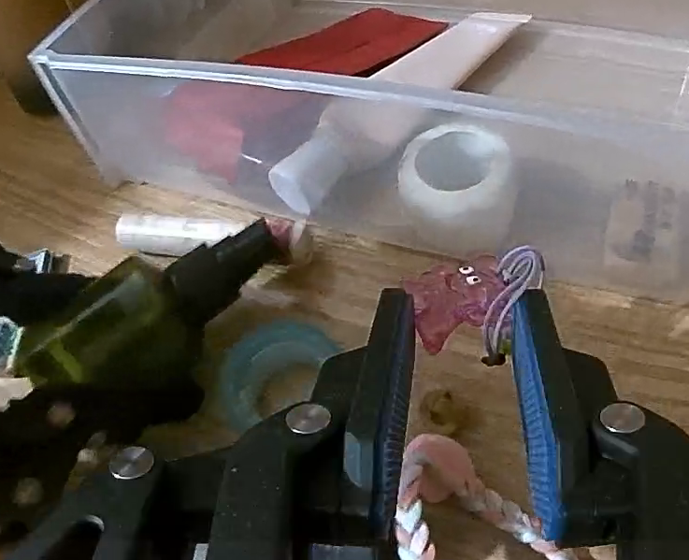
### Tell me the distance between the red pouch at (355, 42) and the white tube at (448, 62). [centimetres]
5.2 centimeters.

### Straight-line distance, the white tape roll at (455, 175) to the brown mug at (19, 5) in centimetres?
25.6 centimeters.

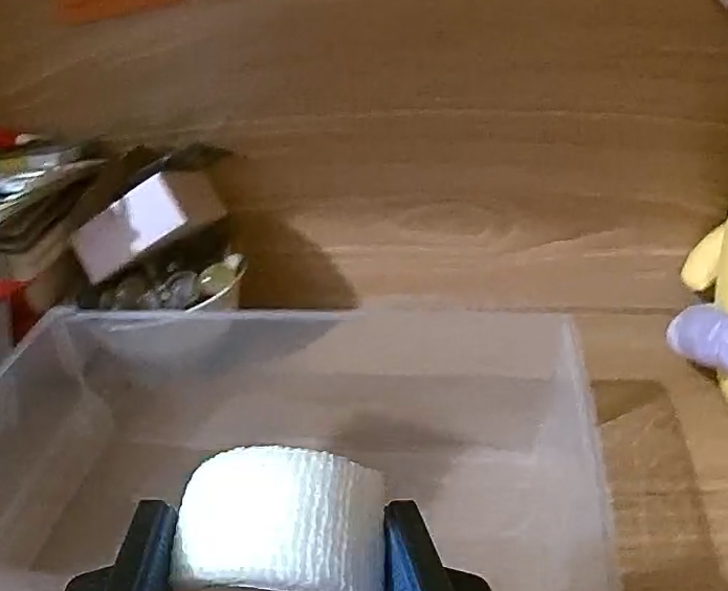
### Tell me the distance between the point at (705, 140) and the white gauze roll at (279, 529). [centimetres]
35.6 centimeters.

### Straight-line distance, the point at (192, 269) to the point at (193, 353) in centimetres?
8.0 centimeters.

